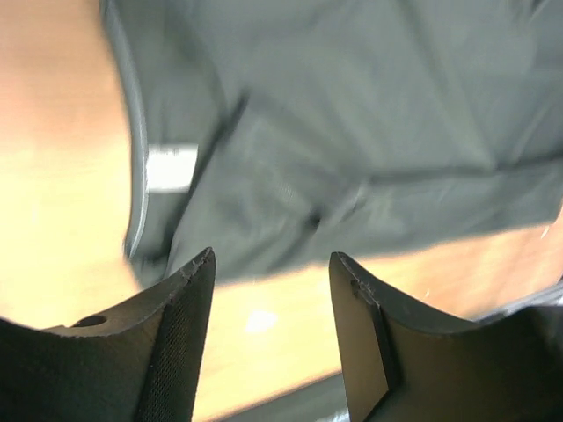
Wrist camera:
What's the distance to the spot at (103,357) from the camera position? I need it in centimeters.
5.1 centimeters

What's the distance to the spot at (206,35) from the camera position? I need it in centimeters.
20.6 centimeters

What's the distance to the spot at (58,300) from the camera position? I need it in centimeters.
24.8 centimeters

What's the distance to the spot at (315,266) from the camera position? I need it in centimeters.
34.9 centimeters

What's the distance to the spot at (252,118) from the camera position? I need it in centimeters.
24.4 centimeters

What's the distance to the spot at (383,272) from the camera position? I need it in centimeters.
40.6 centimeters

